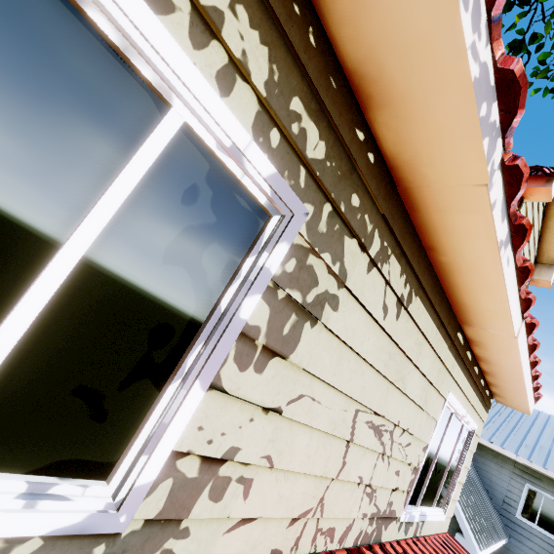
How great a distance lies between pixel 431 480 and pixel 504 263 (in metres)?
3.08

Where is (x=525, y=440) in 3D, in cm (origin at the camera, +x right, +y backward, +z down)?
(1138, -1367, 749)

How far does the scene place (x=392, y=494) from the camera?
2.75 meters

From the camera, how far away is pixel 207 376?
1197mm

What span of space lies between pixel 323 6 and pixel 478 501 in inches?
536

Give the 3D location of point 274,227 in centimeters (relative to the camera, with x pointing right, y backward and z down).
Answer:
(-1, -133, -21)

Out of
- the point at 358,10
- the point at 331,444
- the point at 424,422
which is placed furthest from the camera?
the point at 424,422

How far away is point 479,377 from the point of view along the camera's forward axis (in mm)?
4106

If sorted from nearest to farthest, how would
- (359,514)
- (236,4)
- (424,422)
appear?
(236,4), (359,514), (424,422)

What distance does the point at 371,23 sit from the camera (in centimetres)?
119

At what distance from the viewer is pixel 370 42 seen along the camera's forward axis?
1245 millimetres

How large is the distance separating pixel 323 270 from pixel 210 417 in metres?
0.84

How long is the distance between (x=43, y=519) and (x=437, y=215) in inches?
87.4

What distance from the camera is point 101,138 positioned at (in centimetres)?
91

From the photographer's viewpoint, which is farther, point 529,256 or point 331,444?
point 529,256

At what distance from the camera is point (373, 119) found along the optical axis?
155 centimetres

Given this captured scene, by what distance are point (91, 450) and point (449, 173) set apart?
6.33 ft

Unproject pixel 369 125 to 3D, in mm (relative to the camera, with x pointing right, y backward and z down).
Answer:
(471, -1590, -767)

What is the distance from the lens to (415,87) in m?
1.30

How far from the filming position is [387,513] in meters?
2.73

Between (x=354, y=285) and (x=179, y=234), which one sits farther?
(x=354, y=285)

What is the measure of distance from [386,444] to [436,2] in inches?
106

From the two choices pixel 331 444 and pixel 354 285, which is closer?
pixel 354 285
